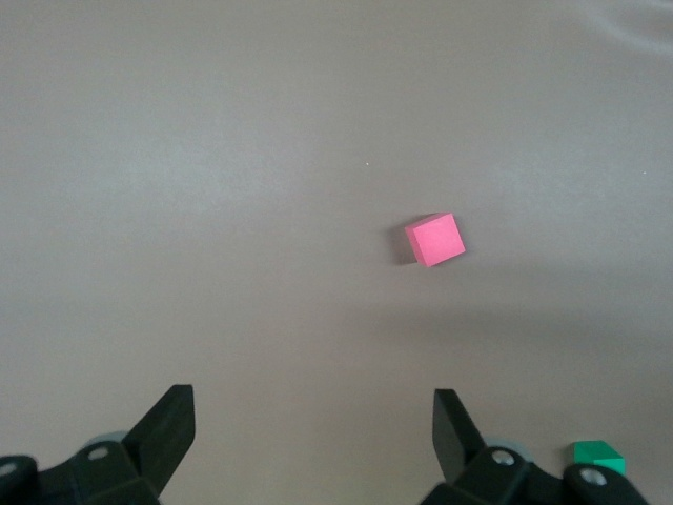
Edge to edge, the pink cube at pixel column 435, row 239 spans 6.9 cm.
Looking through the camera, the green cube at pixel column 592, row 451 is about 65.4 cm away.
